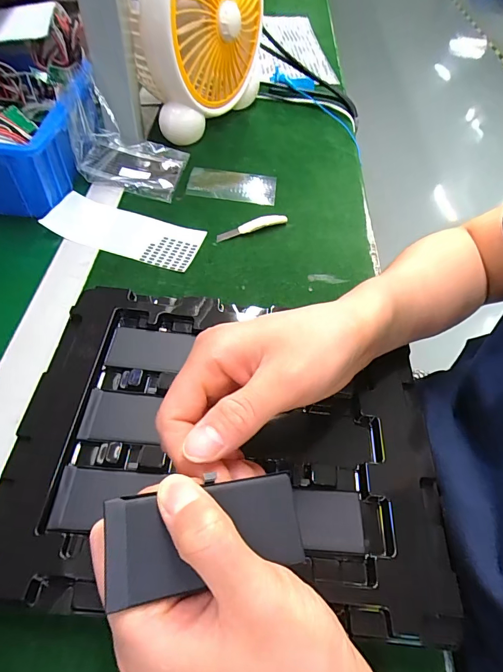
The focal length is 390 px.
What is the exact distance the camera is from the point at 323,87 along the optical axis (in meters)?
0.617

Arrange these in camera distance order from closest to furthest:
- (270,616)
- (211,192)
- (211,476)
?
(270,616) → (211,476) → (211,192)

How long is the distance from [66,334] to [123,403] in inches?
2.90

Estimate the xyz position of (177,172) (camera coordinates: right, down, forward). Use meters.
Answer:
(-0.091, -0.200, 0.478)

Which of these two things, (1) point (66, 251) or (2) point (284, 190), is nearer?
(1) point (66, 251)

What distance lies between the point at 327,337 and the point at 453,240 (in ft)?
0.756

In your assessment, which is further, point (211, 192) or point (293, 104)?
point (293, 104)

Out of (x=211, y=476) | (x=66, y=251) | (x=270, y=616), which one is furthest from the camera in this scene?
(x=66, y=251)

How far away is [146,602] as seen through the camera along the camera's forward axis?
141 millimetres

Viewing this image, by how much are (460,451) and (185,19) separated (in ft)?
1.660

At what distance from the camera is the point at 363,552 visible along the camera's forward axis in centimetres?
23.2

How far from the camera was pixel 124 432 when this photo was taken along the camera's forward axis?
0.263 m

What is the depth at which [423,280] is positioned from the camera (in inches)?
11.26

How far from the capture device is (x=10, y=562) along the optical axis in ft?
0.698

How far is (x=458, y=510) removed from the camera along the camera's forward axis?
250mm

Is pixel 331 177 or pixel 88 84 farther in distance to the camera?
pixel 331 177

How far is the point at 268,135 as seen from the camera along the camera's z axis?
0.557 metres

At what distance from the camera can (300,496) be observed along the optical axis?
249mm

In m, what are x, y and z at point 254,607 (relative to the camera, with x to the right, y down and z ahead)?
(0.001, 0.091, 0.131)

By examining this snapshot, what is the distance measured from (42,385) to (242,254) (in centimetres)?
23.3

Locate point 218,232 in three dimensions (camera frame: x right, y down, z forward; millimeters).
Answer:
(-37, -115, 436)

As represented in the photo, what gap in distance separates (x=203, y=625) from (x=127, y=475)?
0.128 metres

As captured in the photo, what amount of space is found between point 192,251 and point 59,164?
0.171 m
